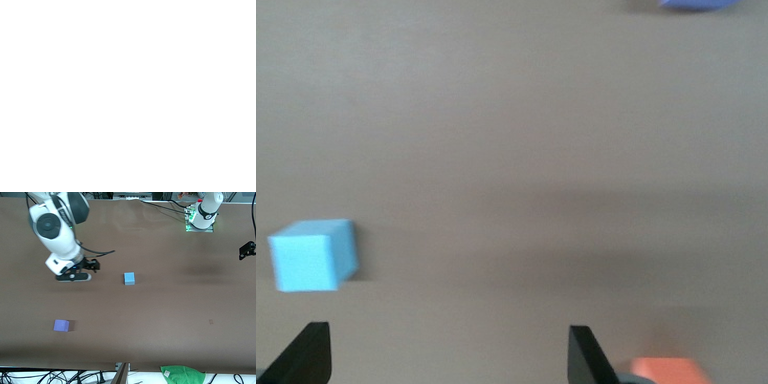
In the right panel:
**Question:** What tool-frame translation puts the tip on the orange block near column 674, row 381?
**Answer:** right by 22.3 cm, down by 18.2 cm and forward by 24.8 cm

**Question:** The gripper tips — how far from the blue block near column 313, row 255?
**Answer:** about 28.3 cm

